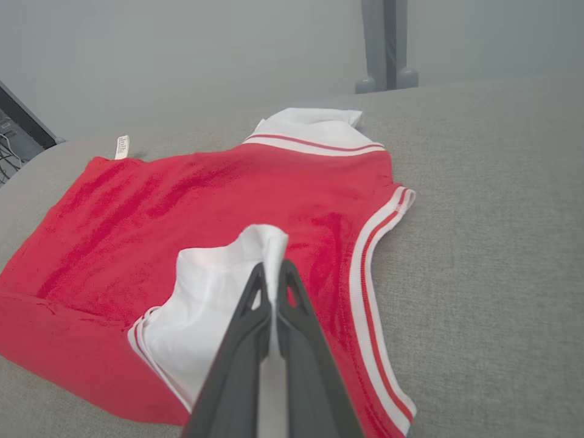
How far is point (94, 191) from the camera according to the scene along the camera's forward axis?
0.355m

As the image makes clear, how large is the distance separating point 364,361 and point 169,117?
80.3 cm

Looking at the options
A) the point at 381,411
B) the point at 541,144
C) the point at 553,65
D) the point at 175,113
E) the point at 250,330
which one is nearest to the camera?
the point at 250,330

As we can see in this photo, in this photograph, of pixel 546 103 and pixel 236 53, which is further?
pixel 236 53

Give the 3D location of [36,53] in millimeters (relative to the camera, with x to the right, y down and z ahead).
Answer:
(-632, -413, 710)

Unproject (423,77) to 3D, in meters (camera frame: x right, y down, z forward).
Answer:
(0.249, -0.268, 0.607)

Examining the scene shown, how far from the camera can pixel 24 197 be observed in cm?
44.3

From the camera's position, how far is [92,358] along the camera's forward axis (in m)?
0.181

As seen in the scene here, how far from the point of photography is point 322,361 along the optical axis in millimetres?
64

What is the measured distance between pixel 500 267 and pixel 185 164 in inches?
11.02

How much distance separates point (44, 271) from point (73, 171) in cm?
21.9

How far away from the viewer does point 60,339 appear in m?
0.193

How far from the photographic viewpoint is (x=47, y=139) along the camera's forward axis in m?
1.439

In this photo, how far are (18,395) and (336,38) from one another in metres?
0.680

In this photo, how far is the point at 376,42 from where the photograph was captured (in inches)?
22.82

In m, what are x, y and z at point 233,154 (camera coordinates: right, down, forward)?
(-0.057, -0.061, 0.291)

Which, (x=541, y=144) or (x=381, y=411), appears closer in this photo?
(x=381, y=411)

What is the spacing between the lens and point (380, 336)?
0.550 feet

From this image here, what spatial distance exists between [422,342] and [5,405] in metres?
0.339

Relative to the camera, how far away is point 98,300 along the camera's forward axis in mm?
244

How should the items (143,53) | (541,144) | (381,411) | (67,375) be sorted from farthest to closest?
(143,53) > (541,144) > (67,375) > (381,411)

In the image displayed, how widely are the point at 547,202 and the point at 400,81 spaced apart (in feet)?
1.594

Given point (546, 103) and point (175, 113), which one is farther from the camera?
point (175, 113)
